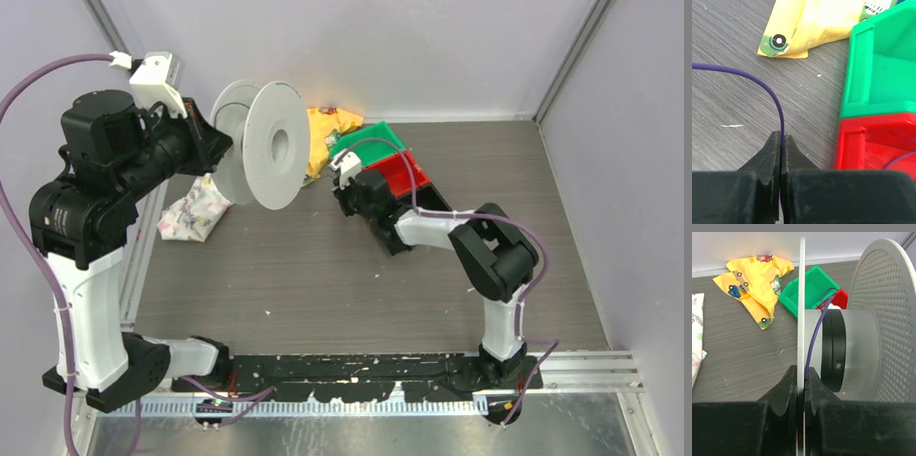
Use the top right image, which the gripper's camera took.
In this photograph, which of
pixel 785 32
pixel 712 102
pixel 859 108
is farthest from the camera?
pixel 785 32

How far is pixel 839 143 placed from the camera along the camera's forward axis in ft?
0.67

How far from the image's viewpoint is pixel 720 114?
0.23 metres

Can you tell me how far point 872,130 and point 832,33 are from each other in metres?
0.13

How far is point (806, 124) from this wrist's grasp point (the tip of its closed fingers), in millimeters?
91

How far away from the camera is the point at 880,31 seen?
241mm

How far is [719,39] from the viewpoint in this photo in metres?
0.26

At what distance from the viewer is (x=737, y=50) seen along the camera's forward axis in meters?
0.26

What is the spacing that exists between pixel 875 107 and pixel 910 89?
0.353 feet

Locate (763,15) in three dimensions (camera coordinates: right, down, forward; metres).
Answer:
(-0.057, -0.135, 0.278)

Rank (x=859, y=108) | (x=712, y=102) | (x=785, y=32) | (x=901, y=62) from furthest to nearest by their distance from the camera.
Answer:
(x=901, y=62) → (x=785, y=32) → (x=712, y=102) → (x=859, y=108)

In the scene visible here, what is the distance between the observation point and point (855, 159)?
0.615ft

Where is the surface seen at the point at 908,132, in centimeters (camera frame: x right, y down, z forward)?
(9.2, 1.8, 18.6)

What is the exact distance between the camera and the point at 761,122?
0.23m

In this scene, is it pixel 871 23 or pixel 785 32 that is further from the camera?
pixel 785 32

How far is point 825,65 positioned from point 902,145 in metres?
0.13

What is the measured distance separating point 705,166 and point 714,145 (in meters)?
0.02

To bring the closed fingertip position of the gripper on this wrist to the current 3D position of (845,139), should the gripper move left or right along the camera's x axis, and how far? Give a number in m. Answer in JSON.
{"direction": "right", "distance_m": 0.057}

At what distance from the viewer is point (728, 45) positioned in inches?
10.11

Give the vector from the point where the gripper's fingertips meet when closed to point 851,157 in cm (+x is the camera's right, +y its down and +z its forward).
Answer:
(6.0, 2.2, 4.2)

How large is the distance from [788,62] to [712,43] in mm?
103

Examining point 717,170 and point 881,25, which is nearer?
point 717,170

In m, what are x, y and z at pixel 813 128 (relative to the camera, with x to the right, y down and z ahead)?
(0.010, 0.019, 0.237)

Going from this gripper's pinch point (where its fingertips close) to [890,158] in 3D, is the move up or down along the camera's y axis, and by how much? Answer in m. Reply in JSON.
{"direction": "down", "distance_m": 0.032}

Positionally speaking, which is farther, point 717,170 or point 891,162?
point 891,162

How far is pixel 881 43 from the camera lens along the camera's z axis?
258 millimetres
